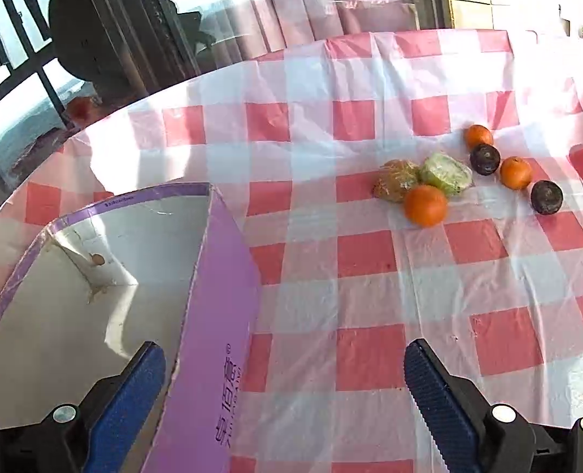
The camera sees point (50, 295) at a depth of 315 millimeters.
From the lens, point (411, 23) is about 571 millimeters away.
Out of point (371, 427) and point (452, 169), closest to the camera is point (371, 427).
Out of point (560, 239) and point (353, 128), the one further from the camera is point (353, 128).
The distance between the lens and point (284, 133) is 424 millimeters.
